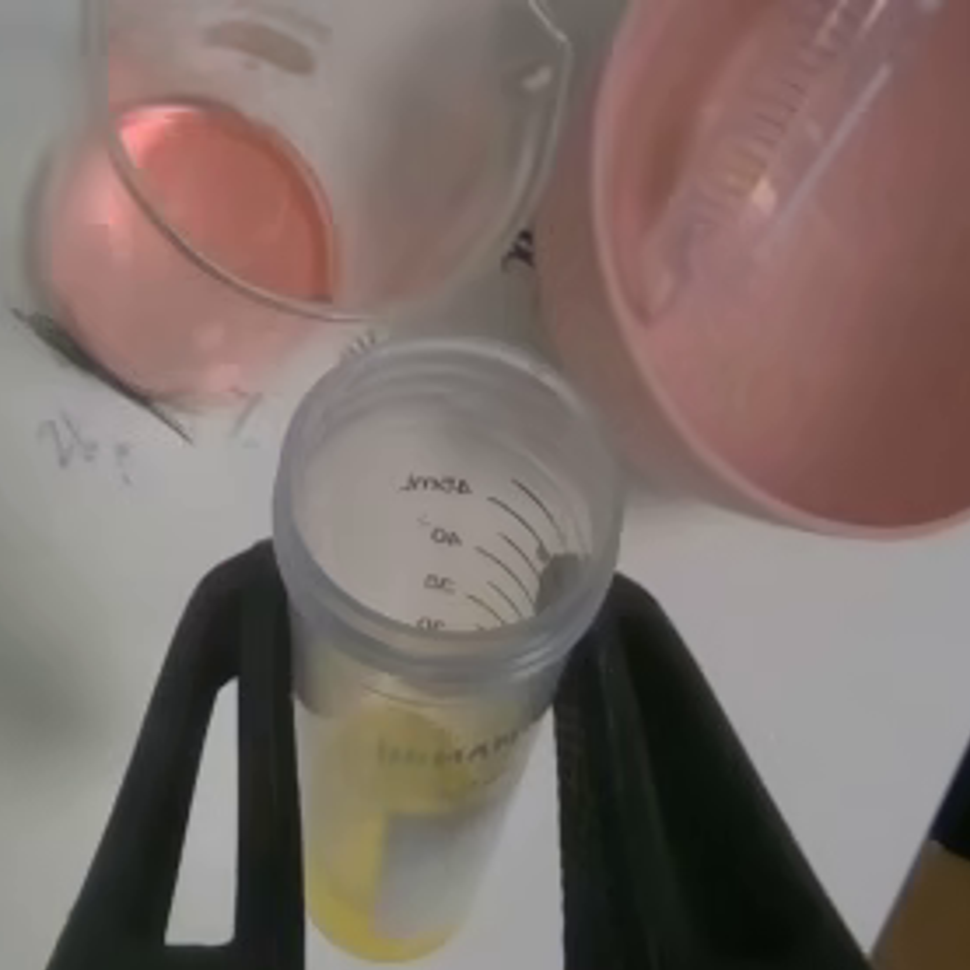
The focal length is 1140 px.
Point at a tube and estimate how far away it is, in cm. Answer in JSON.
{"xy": [421, 824], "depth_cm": 12.9}
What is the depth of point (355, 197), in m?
0.29
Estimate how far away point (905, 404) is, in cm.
30.5
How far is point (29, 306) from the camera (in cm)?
26.7
